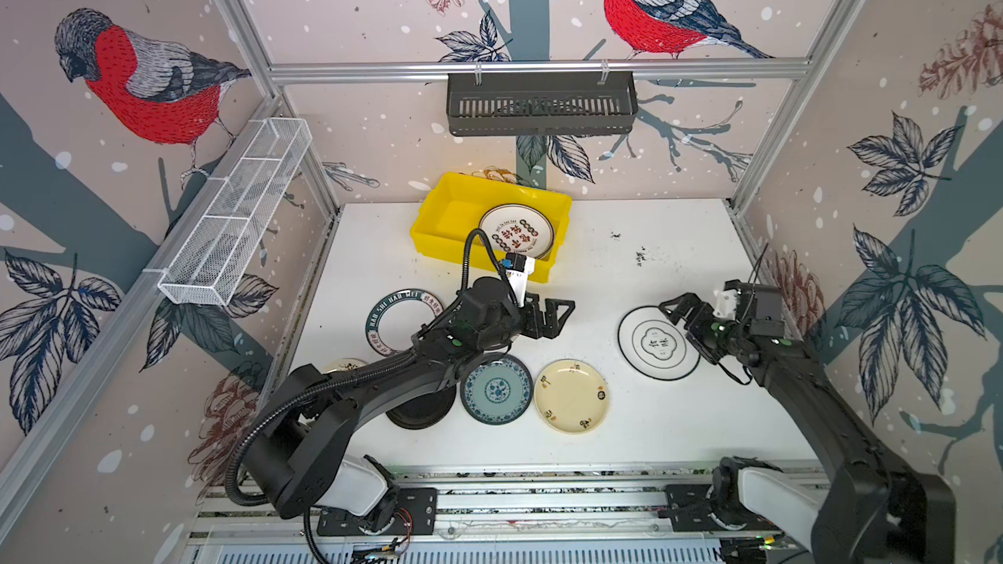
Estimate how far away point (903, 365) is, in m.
0.74
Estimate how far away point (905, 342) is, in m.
0.73
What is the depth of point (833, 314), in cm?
90.1
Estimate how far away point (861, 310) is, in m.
0.82
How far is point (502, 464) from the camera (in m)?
0.80
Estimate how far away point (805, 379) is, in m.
0.55
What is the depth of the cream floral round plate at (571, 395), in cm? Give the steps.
Real span ≈ 14.3 cm
Opposite edges: (545, 369), (597, 421)
Span in pixels = √((597 − 545)² + (421 − 369)²) = 74 px
Focal length ≈ 430 px
Distance from the camera = focal length × real span ÷ span in pixels = 430 × 14.3 ÷ 74 = 83.1 cm
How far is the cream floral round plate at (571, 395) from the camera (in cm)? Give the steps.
Real span ≈ 15.8 cm
Opposite edges: (544, 422), (598, 368)
Span in pixels = √((598 − 544)² + (422 − 368)²) = 76 px
Distance from the camera = focal length × real span ÷ span in pixels = 430 × 15.8 ÷ 76 = 89.4 cm
